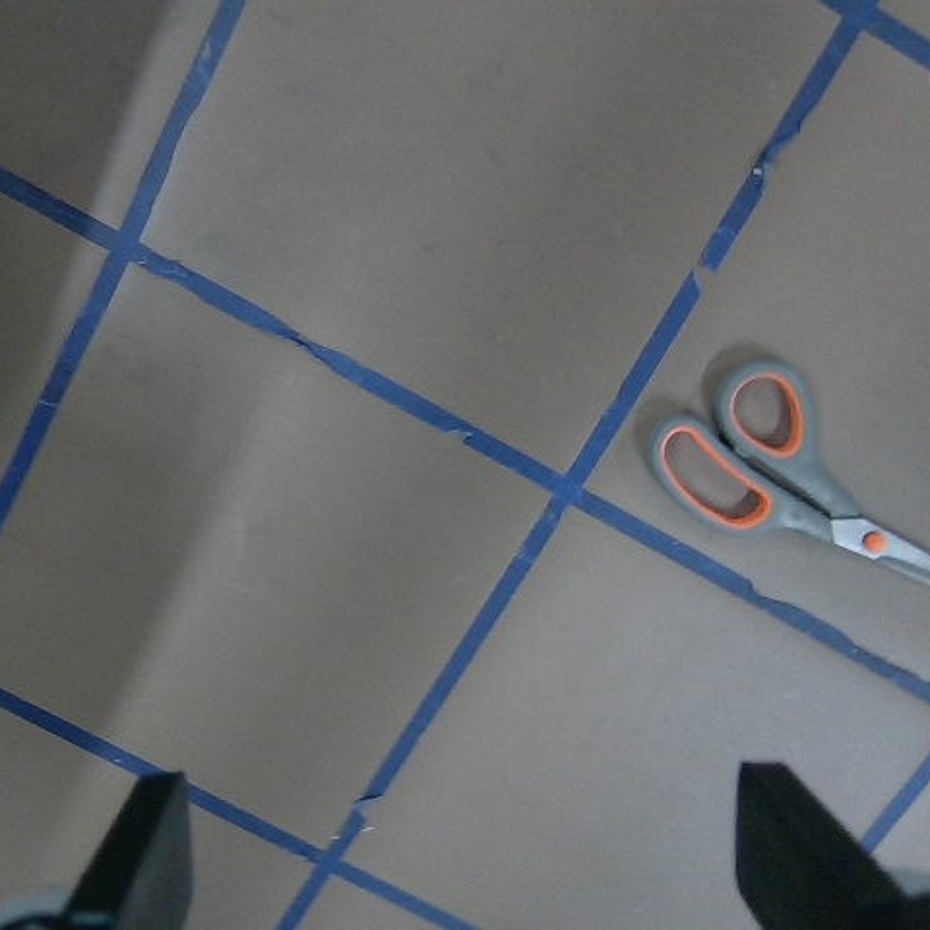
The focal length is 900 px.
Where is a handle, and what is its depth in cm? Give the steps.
Location: (766, 508)
Edges: (711, 524), (753, 471)
Apparent size = sqrt((753 - 711)^2 + (524 - 471)^2) = 68 px
Real size: about 2.9 cm
Distance = focal length * real size / apparent size = 900 * 2.9 / 68 = 38.4 cm
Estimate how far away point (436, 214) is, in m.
0.374
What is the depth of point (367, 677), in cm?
41.7
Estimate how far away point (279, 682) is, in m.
0.418
